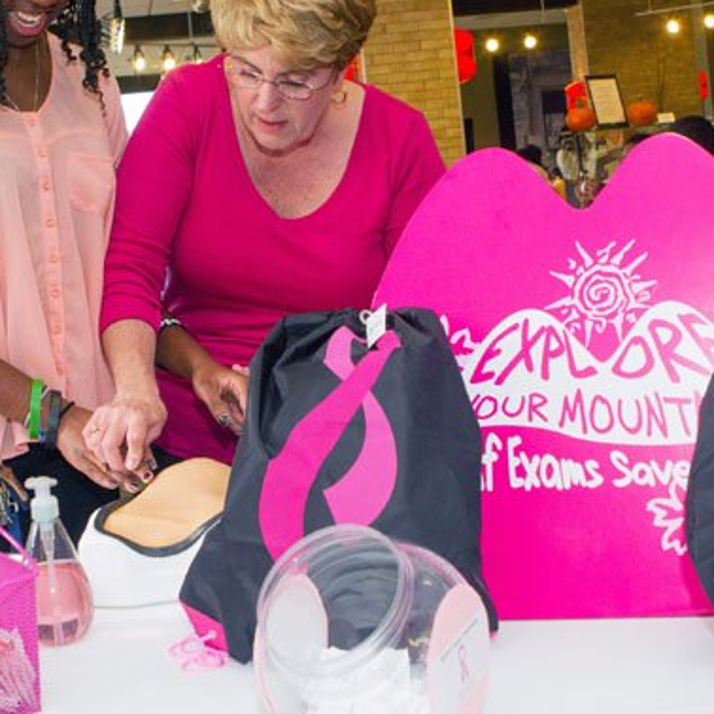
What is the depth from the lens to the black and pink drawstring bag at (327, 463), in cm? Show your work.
Edge pixels: (429, 310), (206, 644)
Physical span across the view ≈ 34.9 cm
Span in the image = √((429 - 206)² + (644 - 310)²) = 402 px
Focal length ≈ 1290 px
Distance from the camera = focal length · physical span / span in the image = 1290 · 34.9 / 402 = 112.0 cm
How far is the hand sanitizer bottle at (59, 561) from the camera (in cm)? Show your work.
Edge pixels: (47, 476), (69, 644)
Physical span across the view ≈ 16.3 cm
Span in the image = √((69 - 47)² + (644 - 476)²) = 169 px
Distance from the camera = focal length · physical span / span in the image = 1290 · 16.3 / 169 = 124.4 cm
